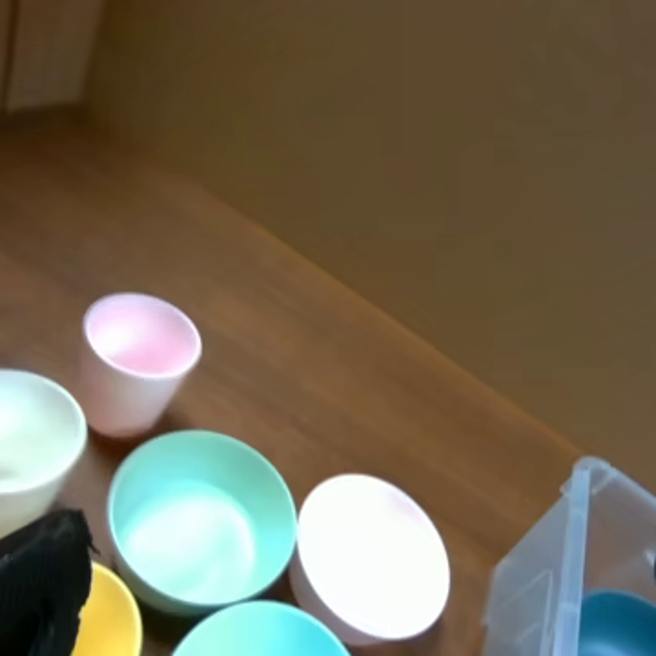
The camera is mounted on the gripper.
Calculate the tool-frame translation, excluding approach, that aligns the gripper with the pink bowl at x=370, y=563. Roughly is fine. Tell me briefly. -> You'd move 0.01 m left and 0.29 m down.
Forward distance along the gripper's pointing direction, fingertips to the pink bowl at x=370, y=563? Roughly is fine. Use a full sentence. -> For the fingertips to be even with the pink bowl at x=370, y=563, the arm must advance 0.26 m.
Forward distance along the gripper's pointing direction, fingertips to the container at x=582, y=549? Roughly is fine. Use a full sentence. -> For the fingertips to be even with the container at x=582, y=549, the arm must advance 0.21 m.
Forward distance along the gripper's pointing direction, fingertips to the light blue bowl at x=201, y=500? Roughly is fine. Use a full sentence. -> For the fingertips to be even with the light blue bowl at x=201, y=500, the arm must advance 0.26 m.
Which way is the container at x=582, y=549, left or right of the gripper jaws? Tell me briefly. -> The container at x=582, y=549 is positioned to the gripper's right.
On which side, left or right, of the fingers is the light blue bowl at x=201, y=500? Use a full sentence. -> In the photo, the light blue bowl at x=201, y=500 is found to the left of the gripper.
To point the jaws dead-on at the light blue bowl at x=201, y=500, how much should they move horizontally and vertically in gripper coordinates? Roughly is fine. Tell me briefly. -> Go 0.13 m left and 0.22 m down.
